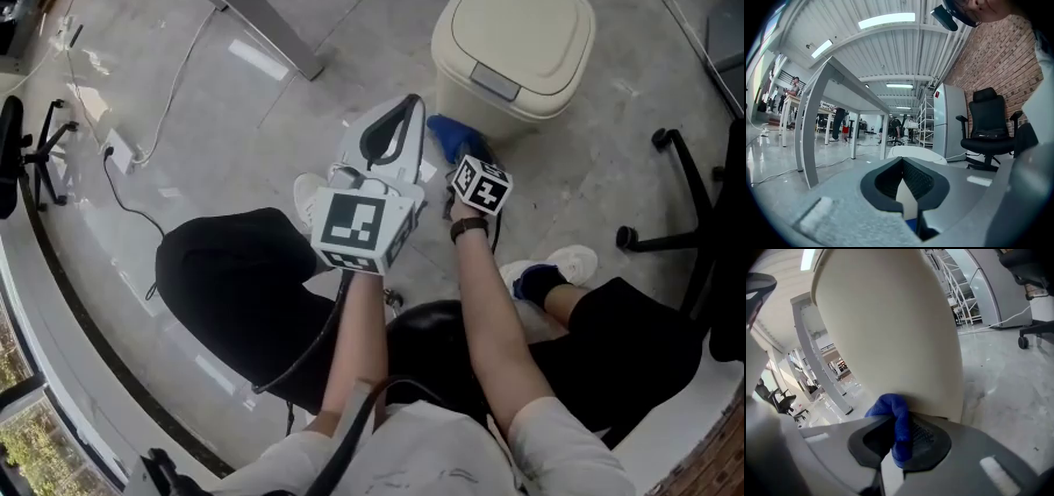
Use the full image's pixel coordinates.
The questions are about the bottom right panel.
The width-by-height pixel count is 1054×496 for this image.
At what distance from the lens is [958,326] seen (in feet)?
6.265

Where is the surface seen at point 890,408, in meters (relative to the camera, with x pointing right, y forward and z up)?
(-0.012, 0.102, -0.048)

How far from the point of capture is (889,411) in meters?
0.101

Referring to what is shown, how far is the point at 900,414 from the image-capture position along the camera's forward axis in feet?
0.307

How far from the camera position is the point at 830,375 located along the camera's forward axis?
681mm

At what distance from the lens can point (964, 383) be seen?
240mm

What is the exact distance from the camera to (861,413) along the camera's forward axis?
371 mm

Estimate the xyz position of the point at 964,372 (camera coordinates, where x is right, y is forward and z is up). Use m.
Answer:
(0.272, 0.282, 0.000)

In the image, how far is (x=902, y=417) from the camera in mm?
92

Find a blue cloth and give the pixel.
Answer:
(898, 421)

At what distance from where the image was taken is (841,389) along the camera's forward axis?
74.9 cm
